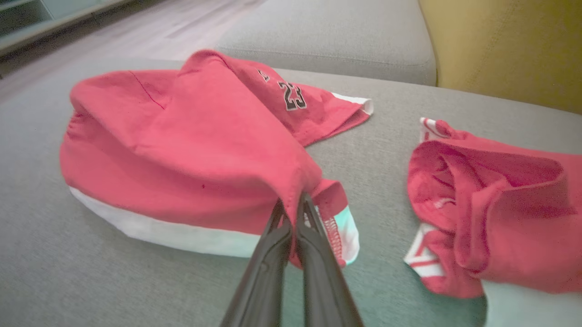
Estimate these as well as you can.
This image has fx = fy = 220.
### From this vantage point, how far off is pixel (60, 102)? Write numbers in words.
Thirty-two centimetres

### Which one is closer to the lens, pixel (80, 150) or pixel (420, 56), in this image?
Pixel (80, 150)

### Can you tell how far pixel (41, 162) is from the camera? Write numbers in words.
Twenty-four centimetres

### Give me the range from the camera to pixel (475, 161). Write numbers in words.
Fifteen centimetres

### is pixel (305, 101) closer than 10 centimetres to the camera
Nope

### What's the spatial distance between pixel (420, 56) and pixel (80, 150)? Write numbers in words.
Sixty centimetres

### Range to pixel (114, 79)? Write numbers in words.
Twenty centimetres

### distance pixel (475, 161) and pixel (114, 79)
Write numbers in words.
Thirty centimetres

